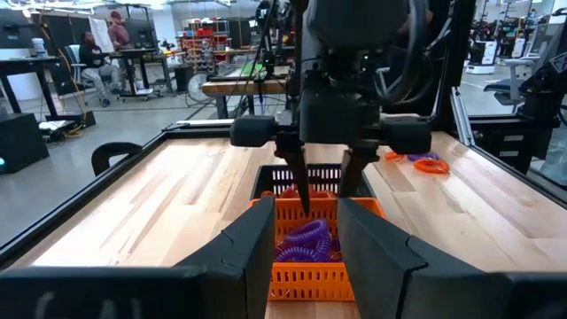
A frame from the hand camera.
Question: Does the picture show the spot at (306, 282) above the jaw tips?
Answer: No.

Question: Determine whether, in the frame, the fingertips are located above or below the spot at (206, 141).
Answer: The fingertips appear below the spot at (206, 141) in the frame.

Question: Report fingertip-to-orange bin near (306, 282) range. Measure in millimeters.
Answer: That's about 185 mm.

